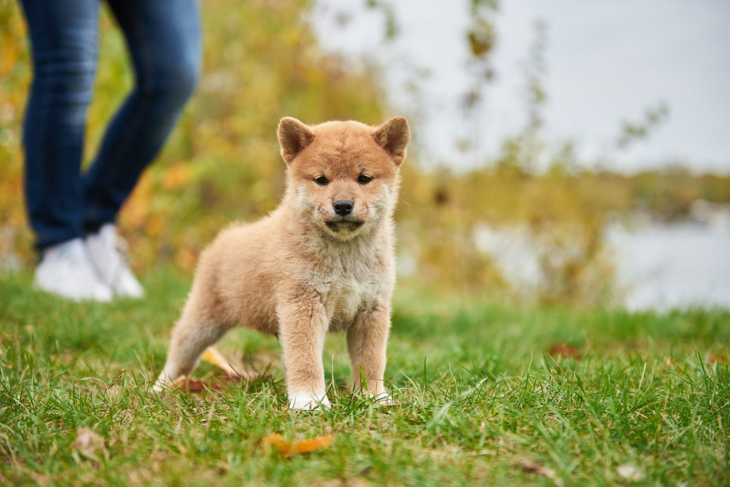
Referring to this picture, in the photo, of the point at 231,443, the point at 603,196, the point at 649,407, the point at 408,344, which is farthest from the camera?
the point at 603,196

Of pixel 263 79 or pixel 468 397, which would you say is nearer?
pixel 468 397

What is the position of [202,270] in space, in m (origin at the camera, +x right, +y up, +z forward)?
(-0.79, -0.13, 2.79)

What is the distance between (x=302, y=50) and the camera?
25.2 ft

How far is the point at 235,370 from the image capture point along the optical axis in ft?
8.23

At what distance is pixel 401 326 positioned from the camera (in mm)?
4230

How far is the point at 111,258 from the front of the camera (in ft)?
14.3

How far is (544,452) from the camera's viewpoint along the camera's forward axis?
5.91 feet

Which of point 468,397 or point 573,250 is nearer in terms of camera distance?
point 468,397

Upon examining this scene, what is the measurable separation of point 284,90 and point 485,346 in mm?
5566

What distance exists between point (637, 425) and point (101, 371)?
2.30m

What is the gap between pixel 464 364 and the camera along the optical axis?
3.06 meters

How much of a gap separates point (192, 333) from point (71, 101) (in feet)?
6.23

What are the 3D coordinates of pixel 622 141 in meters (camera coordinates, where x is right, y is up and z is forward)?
(2.85, 1.13, 6.40)

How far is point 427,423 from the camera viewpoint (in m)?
1.95

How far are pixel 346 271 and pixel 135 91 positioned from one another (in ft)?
8.03

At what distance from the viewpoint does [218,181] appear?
7500mm

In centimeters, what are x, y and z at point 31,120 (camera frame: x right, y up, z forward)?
(-213, 79, 370)

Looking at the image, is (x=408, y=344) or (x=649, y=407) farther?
(x=408, y=344)

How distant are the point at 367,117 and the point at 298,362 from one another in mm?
6220

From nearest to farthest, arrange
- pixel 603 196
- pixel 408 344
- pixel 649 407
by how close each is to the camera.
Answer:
1. pixel 649 407
2. pixel 408 344
3. pixel 603 196

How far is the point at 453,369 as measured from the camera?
278 centimetres

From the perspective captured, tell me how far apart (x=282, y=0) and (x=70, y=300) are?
5.55 m
